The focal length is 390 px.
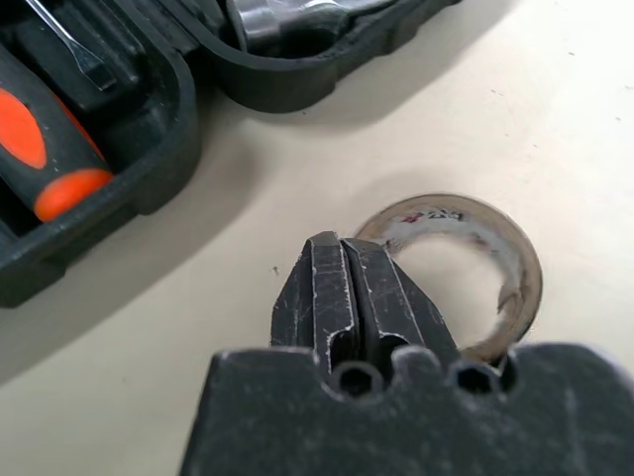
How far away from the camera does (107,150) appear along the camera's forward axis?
0.130m

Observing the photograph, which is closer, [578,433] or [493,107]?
[578,433]

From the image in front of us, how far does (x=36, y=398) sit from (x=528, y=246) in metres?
0.146

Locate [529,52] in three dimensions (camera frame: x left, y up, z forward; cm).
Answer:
(-8.1, 6.9, 14.7)

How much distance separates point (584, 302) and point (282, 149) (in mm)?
105

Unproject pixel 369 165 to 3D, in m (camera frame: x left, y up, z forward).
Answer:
(-0.019, 0.023, 0.131)

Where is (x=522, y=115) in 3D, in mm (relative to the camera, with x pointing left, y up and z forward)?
(-73, 42, 137)

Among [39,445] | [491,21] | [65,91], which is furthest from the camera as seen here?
[491,21]

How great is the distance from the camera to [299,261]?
79 mm

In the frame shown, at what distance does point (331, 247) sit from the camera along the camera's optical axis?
0.082 m

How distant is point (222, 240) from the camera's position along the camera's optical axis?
0.124 meters

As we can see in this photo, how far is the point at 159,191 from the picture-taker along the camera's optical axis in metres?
0.118

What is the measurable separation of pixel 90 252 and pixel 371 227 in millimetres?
90

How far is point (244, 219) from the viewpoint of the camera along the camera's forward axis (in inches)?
4.99

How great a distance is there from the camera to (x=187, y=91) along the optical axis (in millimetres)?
114

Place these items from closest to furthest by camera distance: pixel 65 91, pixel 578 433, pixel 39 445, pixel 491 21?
pixel 578 433 < pixel 39 445 < pixel 65 91 < pixel 491 21

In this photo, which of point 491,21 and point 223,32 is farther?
point 491,21

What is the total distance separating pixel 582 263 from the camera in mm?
117

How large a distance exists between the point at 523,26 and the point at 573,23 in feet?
0.067

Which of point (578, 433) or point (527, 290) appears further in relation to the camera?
point (527, 290)

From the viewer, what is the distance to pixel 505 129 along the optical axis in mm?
135

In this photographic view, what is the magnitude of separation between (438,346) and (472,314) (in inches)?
2.48

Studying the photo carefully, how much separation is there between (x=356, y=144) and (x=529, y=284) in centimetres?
6.9
